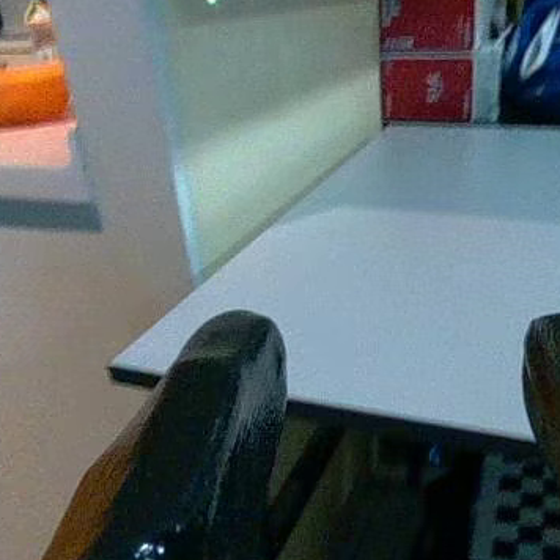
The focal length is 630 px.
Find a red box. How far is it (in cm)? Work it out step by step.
Position in the image: (436, 16)
Endpoints: (381, 14), (491, 14)
Size in pixels = 491 − 381 = 110 px
True size ≈ 16.6 cm
Distance from the camera = focal length × true size ÷ size in pixels = 630 × 16.6 ÷ 110 = 95.1 cm
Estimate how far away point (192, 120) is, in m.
0.54
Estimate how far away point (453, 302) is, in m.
0.46
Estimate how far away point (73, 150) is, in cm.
54.4
